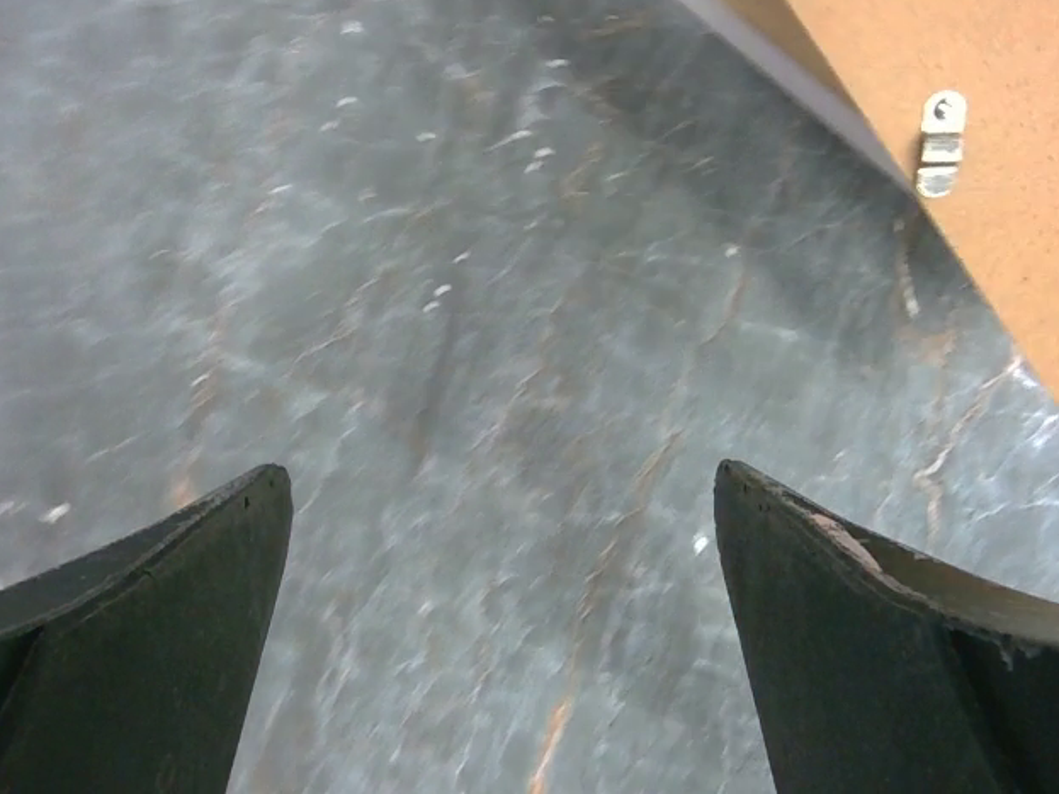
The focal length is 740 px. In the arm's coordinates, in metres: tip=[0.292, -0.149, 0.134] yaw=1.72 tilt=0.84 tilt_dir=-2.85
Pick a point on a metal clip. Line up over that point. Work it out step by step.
Metal clip: pixel (944, 113)
Where the gripper would land: (554, 420)
Error right in the image ≈ 0.096 m
Error up in the image ≈ 0.079 m
Image right, in the arm's axes = (cos(yaw), sin(yaw)) = (cos(1.72), sin(1.72)) = (-0.149, 0.989)
Image up, in the arm's axes = (-sin(yaw), cos(yaw)) = (-0.989, -0.149)
Move = error right · image right + error up · image up = 0.096 · (-0.149, 0.989) + 0.079 · (-0.989, -0.149) = (-0.092, 0.083) m
New position = tip + move = (0.292, -0.149) + (-0.092, 0.083) = (0.200, -0.066) m
Distance to move = √((-0.092)² + 0.083²) = 0.124 m
Already lined up (within 0.02 m)? 0.124 ≥ 0.02, so no
